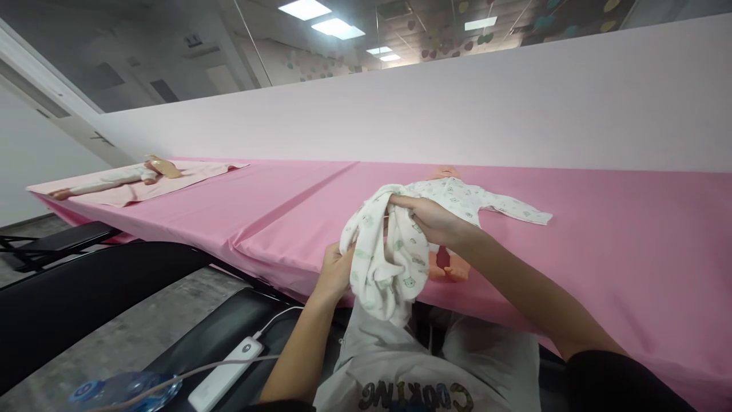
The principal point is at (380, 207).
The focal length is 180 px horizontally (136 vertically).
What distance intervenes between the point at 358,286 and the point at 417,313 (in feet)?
1.984

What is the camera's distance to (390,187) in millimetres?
222

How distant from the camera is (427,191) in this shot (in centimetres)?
49.0

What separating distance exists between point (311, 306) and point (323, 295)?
25 millimetres

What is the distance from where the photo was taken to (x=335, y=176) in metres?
0.852

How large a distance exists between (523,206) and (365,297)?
51.3cm

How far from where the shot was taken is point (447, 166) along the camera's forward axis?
58.7 cm

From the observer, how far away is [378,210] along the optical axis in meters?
0.204

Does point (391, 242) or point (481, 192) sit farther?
point (481, 192)

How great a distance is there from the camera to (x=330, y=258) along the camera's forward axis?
24.3 cm

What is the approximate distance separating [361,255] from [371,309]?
0.099m

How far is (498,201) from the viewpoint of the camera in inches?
19.07

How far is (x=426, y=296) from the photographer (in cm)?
31.6

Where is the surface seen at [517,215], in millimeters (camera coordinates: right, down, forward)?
(362, 29, 469)

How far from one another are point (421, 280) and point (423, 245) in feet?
0.243

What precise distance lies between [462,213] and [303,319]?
1.256 feet

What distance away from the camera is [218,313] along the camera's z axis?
589mm

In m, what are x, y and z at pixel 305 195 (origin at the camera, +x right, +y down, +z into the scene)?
(-0.283, -0.056, 0.682)

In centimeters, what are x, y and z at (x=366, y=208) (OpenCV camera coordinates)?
(-1.5, 0.2, 21.0)
